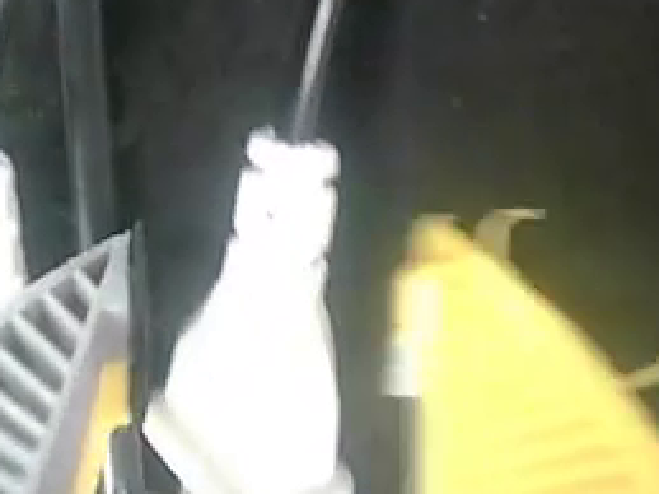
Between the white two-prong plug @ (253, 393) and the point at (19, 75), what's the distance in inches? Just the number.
1.6
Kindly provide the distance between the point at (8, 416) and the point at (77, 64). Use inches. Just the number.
1.4
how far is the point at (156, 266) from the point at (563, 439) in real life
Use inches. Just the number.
1.8
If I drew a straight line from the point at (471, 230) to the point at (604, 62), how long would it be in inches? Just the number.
0.8
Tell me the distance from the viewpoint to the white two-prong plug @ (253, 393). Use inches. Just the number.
4.5
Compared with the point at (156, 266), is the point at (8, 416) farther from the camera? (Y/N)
N
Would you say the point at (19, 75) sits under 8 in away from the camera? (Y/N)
Y
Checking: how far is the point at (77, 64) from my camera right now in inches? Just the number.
4.4
